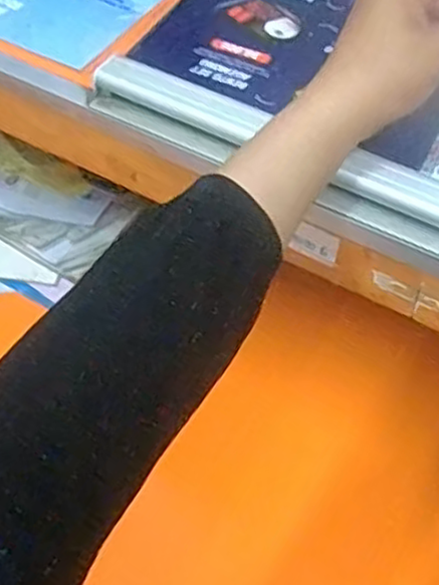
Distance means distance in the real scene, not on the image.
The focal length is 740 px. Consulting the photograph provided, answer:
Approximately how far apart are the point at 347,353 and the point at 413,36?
0.420m

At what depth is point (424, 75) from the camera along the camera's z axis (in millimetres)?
373

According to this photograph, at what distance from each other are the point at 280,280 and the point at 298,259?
286 millimetres

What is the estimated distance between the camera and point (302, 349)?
2.392 ft

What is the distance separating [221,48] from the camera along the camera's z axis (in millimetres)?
485

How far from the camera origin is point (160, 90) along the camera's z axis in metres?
0.443

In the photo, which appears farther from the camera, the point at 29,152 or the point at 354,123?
the point at 29,152

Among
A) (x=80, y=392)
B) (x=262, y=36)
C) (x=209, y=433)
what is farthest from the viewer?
(x=209, y=433)

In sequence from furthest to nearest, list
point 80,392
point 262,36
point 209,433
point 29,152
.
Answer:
point 29,152 → point 209,433 → point 262,36 → point 80,392

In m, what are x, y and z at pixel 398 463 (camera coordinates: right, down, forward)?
(0.168, 0.157, 0.705)

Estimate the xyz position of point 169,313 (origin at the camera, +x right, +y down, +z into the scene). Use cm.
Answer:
(-2.4, 0.9, 36.1)

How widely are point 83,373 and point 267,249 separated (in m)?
0.105

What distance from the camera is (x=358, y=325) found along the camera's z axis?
29.05 inches

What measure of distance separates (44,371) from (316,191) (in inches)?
6.33

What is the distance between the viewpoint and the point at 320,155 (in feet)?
1.221

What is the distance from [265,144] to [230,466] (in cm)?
39.3

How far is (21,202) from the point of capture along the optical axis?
855mm

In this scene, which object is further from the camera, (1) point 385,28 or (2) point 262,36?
(2) point 262,36

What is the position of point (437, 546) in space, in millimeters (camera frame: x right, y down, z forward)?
(192, 221, 671)

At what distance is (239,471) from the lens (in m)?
0.687

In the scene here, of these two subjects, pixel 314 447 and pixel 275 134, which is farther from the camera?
pixel 314 447

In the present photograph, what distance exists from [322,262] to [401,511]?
345mm

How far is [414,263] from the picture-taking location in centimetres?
40.1
